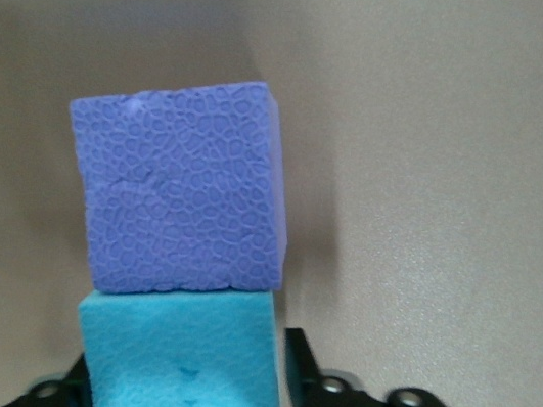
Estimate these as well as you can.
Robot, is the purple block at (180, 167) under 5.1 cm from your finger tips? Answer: no
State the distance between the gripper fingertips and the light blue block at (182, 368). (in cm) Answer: I estimate 5.1 cm.
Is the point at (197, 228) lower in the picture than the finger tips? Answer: No.
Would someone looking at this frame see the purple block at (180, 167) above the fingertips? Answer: Yes.
